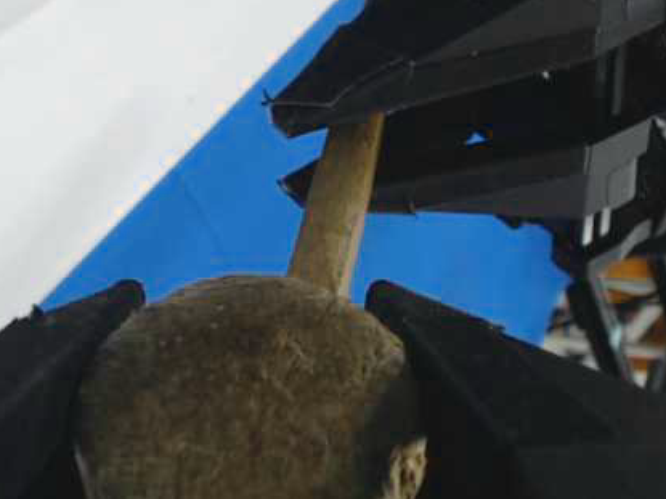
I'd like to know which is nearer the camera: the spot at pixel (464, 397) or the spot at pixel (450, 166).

The nearer one is the spot at pixel (464, 397).

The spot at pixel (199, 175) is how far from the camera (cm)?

Looks like 44.6 cm.

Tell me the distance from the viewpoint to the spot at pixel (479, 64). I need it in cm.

I'd say 20.0 cm.

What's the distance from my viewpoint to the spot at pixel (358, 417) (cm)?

10.5 cm.

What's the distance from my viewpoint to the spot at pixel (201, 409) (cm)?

Looks like 10.3 cm.

